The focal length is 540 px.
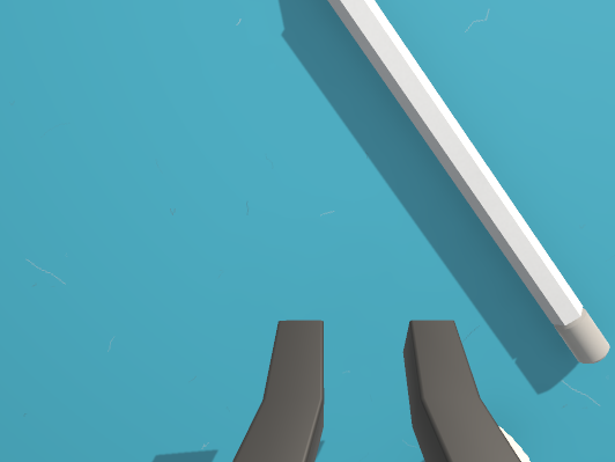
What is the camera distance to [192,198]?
146 millimetres

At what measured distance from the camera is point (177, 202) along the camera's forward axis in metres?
0.147

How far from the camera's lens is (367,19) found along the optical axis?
122 mm

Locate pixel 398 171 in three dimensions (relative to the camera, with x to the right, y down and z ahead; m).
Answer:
(0.023, -0.015, 0.138)

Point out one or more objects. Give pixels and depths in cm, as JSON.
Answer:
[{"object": "pencil", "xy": [453, 149], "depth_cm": 12.7}]

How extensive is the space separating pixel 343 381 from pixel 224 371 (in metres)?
0.034

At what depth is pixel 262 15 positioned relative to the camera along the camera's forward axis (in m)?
0.133

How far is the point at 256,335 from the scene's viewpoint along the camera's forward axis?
153 millimetres

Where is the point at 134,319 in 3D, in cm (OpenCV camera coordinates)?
(-4.9, 2.5, 15.6)

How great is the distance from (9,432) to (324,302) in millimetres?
106

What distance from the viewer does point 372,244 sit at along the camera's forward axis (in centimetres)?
14.3

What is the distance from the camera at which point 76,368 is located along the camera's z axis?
163 millimetres

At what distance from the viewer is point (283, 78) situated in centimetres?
13.6
